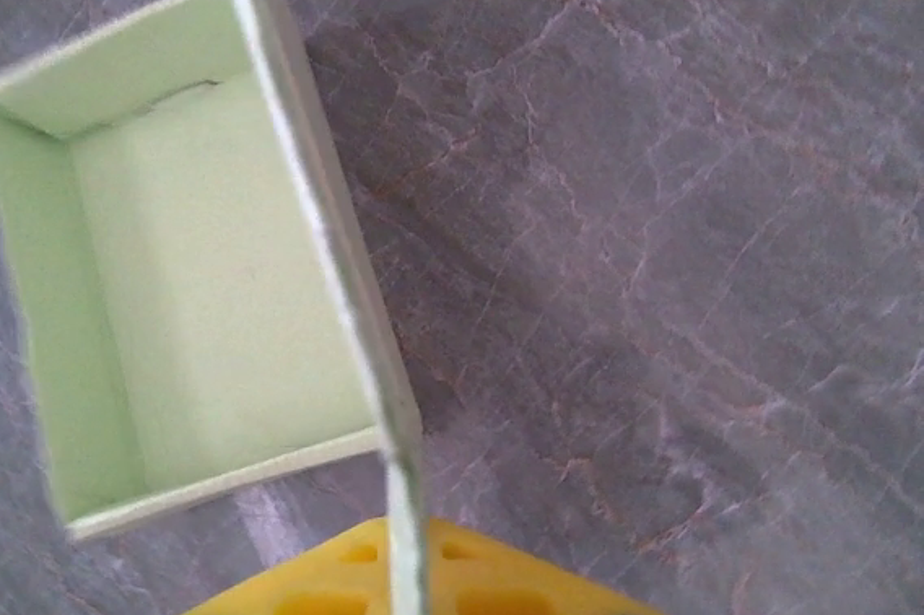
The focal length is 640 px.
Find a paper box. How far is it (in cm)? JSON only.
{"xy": [213, 353], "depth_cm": 22.1}
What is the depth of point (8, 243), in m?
0.21
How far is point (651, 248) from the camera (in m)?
0.19
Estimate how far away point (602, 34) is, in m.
0.20
